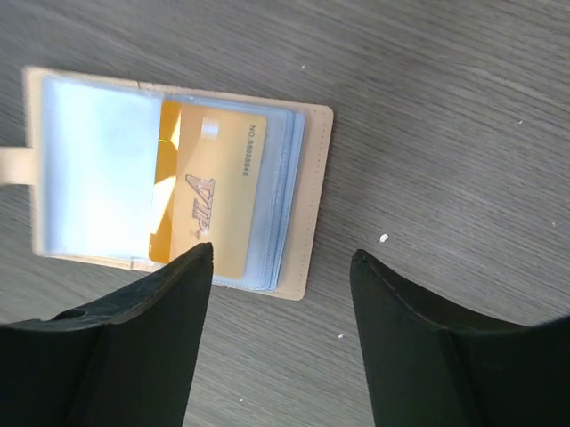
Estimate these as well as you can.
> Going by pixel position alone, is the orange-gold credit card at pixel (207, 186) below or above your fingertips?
In the shot, the orange-gold credit card at pixel (207, 186) is above the fingertips.
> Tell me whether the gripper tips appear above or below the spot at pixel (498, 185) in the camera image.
The gripper tips appear below the spot at pixel (498, 185) in the camera image.
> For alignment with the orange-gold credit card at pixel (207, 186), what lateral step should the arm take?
With respect to the gripper tips, the lateral displacement of the orange-gold credit card at pixel (207, 186) is 38 millimetres to the left.
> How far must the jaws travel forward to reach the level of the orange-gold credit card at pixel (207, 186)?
The gripper's remaining advance to be level with the orange-gold credit card at pixel (207, 186) is 43 millimetres.
